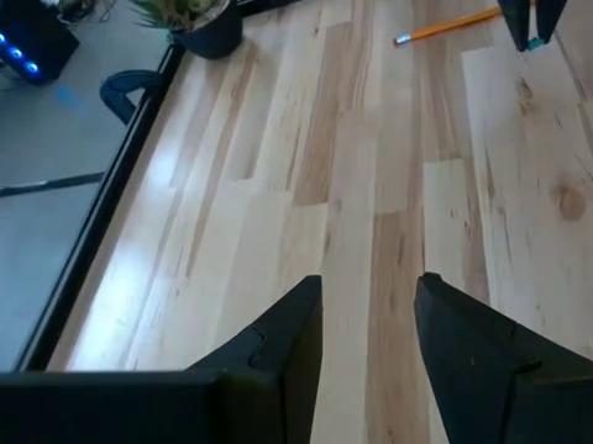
the orange pencil at (449, 25) less than 0.2 meters from the end effector fingertips
Options: No | Yes
-> No
